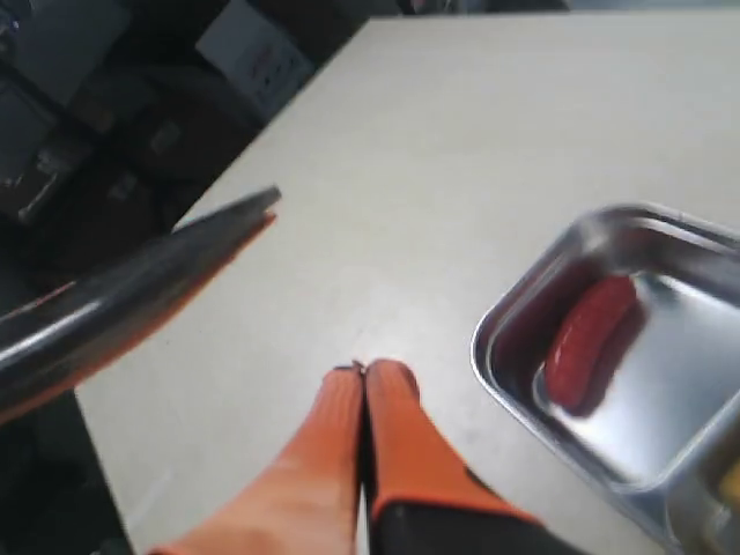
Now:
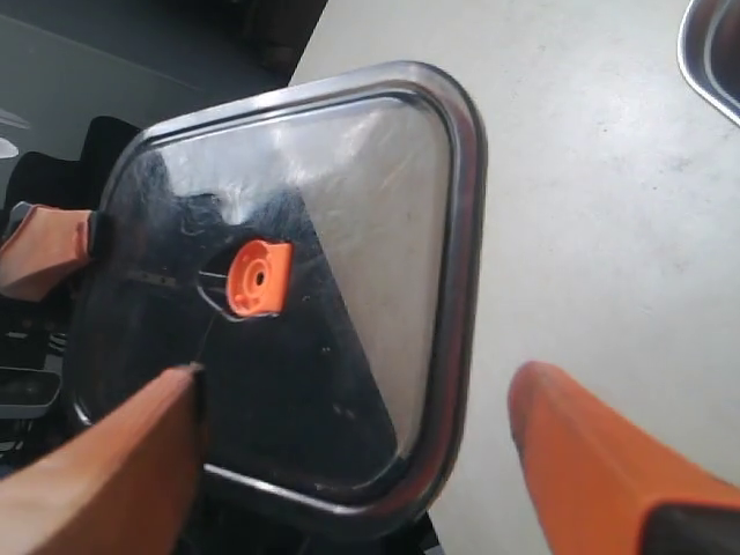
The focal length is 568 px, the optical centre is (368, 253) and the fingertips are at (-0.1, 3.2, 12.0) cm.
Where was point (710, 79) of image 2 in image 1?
[491, 379]
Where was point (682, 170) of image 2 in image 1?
[472, 442]
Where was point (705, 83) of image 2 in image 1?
[488, 381]
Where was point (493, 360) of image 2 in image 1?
out of view
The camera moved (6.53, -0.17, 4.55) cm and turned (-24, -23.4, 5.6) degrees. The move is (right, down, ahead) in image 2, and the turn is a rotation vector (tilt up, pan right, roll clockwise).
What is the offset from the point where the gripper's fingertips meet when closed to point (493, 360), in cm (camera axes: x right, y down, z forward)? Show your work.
Match in image 1: out of view, so can't triangulate
Estimated depth: about 37.1 cm
Right of the camera = (x - centre x) * depth / focal length = (493 - 368) * 37.1 / 568 = 8.2 cm
Down from the camera = (y - centre y) * depth / focal length = (360 - 253) * 37.1 / 568 = 7.0 cm
Offset = (right, down, depth) - fingertips = (8.2, 7.0, 37.1) - (-0.1, 3.2, 12.0) = (8.3, 3.8, 25.1) cm
If I closed now, would that point be between the fingertips? no
